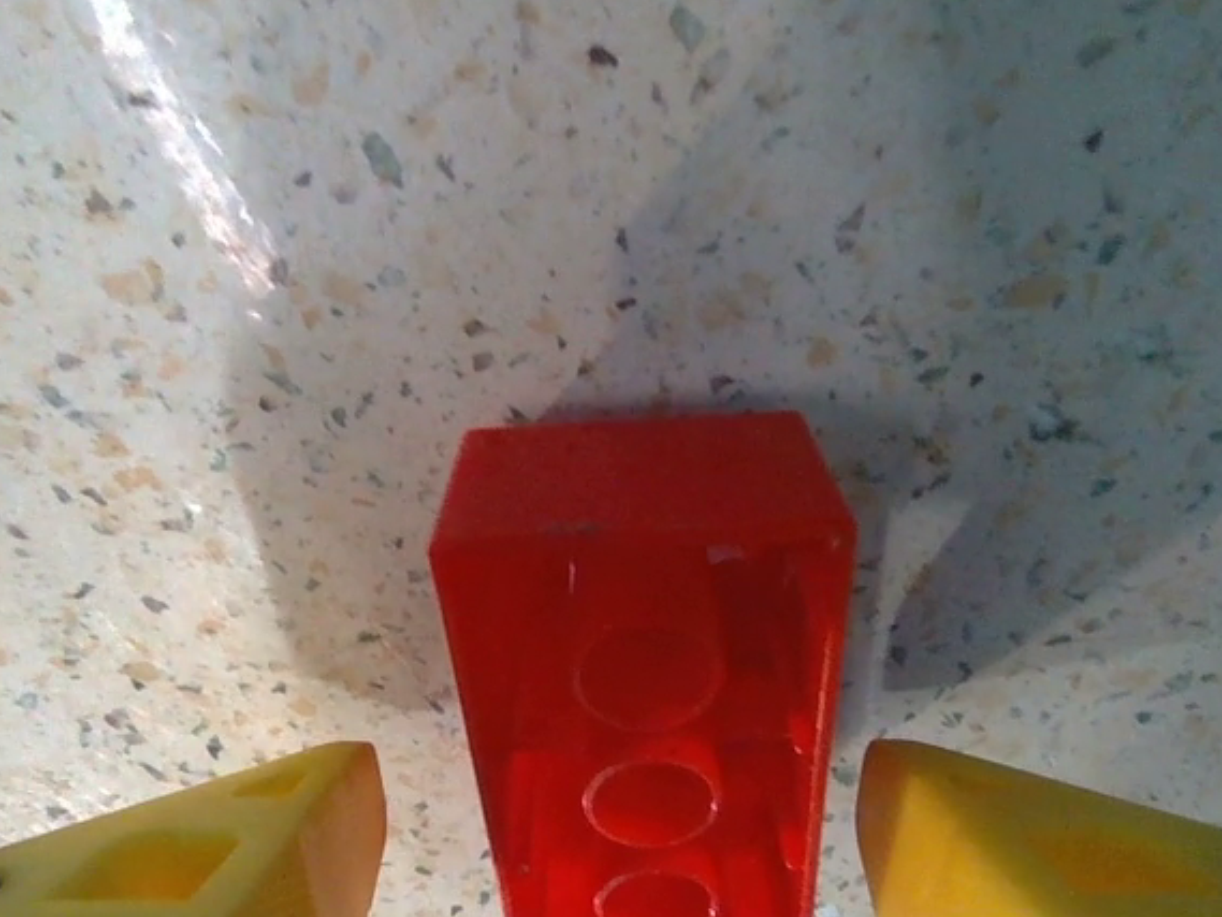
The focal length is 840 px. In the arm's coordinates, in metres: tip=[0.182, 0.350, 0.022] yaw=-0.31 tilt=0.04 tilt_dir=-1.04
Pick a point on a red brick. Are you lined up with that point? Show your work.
Red brick: pixel (647, 634)
Spot straight below the gripper: (619, 782)
Offset right in the picture ≈ 0.002 m
Offset up in the picture ≈ 0.029 m
Picture right, in the arm's axes = (cos(yaw), sin(yaw)) = (cos(-0.31), sin(-0.31)) = (0.952, -0.305)
Picture up, in the arm's axes = (-sin(yaw), cos(yaw)) = (0.305, 0.952)
Move = offset right · picture right + offset up · picture up = 0.002 · (0.952, -0.305) + 0.029 · (0.305, 0.952) = (0.011, 0.027) m
Goal = tip + move = (0.182, 0.350) + (0.011, 0.027) = (0.193, 0.377) m
Length of the move = √(0.011² + 0.027²) = 0.029 m
Lined up (within 0.02 m)? 0.029 ≥ 0.02, so no
